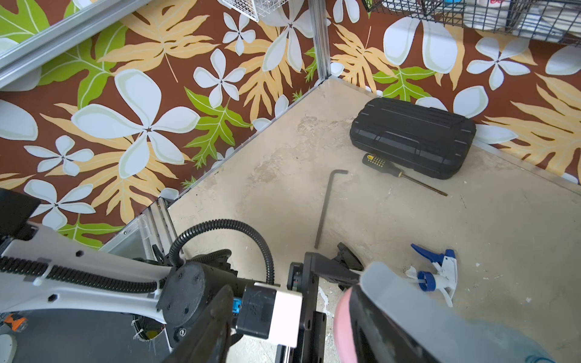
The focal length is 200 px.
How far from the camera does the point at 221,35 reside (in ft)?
1.722

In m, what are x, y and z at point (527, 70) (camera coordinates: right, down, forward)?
(0.434, -0.187, 0.369)

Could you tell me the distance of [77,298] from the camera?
0.187 m

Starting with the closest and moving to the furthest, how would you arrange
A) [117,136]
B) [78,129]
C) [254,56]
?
1. [78,129]
2. [117,136]
3. [254,56]

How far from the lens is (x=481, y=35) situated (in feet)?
1.280

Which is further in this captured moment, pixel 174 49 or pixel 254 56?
pixel 254 56

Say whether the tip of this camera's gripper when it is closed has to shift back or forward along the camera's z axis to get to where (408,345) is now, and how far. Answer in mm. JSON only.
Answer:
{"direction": "back", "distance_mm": 34}

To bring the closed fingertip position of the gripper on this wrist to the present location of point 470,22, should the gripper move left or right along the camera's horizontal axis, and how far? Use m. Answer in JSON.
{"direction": "right", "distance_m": 0.252}

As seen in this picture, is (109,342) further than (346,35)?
No

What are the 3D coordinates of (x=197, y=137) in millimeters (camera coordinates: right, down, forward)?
(-287, -126, 634)

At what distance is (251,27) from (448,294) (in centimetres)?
72.5

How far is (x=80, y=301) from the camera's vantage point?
0.620ft

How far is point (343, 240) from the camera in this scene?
453mm

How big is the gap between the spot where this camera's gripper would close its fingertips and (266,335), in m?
0.099

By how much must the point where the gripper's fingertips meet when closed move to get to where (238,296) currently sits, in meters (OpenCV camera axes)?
(-0.055, 0.066, 0.126)

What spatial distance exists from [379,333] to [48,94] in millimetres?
628

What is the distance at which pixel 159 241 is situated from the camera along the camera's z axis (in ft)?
1.915

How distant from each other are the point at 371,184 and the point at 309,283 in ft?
1.132

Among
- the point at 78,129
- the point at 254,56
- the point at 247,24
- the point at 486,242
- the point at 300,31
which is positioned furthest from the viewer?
the point at 300,31

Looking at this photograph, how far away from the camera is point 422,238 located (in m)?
0.414

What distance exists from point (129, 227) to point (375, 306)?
78.0 centimetres

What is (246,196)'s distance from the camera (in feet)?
1.911

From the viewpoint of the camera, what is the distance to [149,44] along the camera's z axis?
447 millimetres

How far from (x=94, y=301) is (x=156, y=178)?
49.5 cm

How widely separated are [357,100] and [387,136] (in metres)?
0.237

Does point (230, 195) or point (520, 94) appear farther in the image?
point (230, 195)

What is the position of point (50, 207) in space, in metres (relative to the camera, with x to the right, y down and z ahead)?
(-0.582, 0.060, 0.495)
